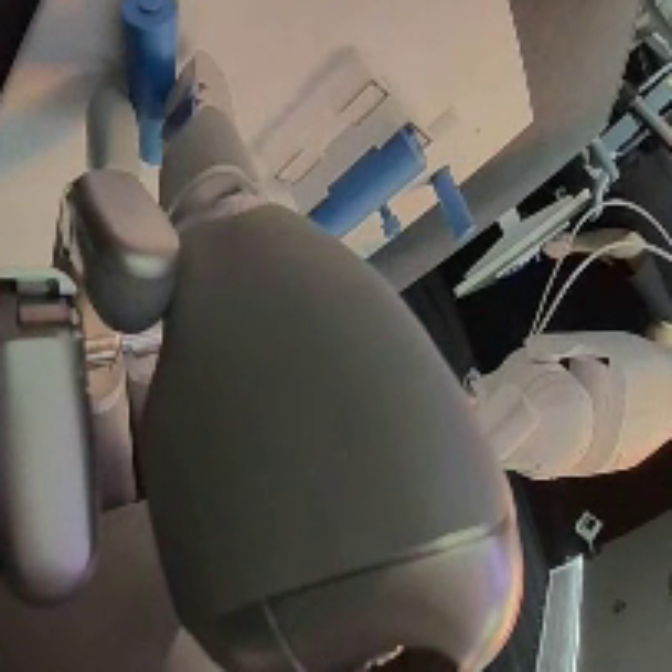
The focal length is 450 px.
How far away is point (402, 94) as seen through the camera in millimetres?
208

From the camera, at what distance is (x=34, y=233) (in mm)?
144

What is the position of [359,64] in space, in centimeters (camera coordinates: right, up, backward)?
(1.2, 8.2, -15.9)

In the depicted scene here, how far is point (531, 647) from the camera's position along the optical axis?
2421 mm

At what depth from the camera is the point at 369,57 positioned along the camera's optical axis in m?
0.17

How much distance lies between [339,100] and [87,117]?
97 mm

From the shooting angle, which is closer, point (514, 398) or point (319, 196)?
point (319, 196)

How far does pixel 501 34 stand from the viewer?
215 mm

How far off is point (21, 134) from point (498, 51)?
24.0 centimetres

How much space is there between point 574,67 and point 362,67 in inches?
10.95

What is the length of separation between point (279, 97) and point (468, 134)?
0.629ft

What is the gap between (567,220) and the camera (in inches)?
63.55

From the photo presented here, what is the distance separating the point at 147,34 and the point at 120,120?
0.074ft

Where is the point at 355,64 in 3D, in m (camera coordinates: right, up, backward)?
(0.011, 0.082, -0.160)

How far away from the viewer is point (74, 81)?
100mm

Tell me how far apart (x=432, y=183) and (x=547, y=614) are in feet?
10.32

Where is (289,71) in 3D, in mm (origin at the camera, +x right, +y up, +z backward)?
(-14, 77, -150)

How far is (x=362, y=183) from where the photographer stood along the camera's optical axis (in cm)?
20.6

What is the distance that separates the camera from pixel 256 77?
0.14 meters

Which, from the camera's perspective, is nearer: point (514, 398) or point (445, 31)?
point (445, 31)
